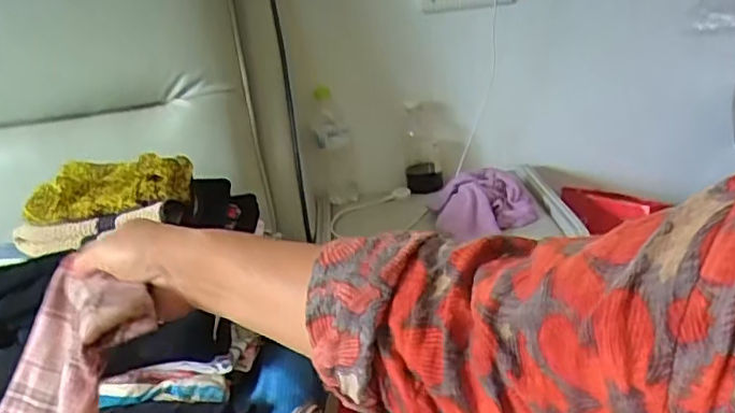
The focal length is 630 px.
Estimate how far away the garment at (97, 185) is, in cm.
78.2
